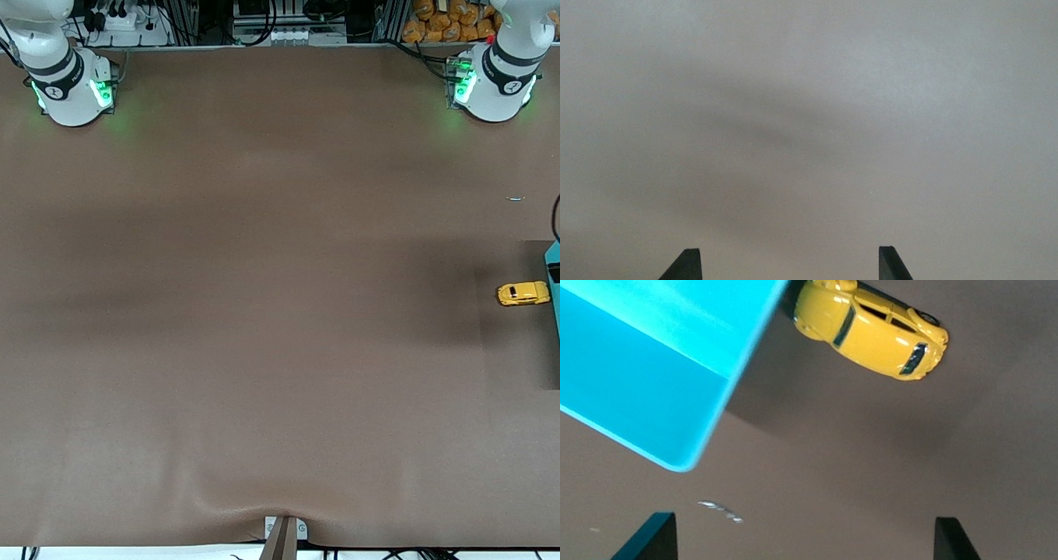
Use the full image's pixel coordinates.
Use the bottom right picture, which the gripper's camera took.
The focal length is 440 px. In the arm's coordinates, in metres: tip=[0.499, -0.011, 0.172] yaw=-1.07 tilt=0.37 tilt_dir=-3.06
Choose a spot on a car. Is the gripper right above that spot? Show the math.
Car: at (872, 325)
Spot straight below the gripper: (855, 359)
Offset right in the picture ≈ 0.014 m
Offset up in the picture ≈ 0.038 m
Picture right, in the arm's axes = (cos(yaw), sin(yaw)) = (cos(-1.07), sin(-1.07)) = (0.480, -0.877)
Picture up, in the arm's axes = (-sin(yaw), cos(yaw)) = (0.877, 0.480)
Move = offset right × picture right + offset up × picture up = 0.014 × (0.480, -0.877) + 0.038 × (0.877, 0.480) = (0.040, 0.006) m
Goal = tip + move = (0.499, -0.011) + (0.040, 0.006) = (0.539, -0.005) m
Length of the move = √(0.040² + 0.006²) = 0.040 m
Lined up (within 0.02 m)? 0.040 ≥ 0.02, so no
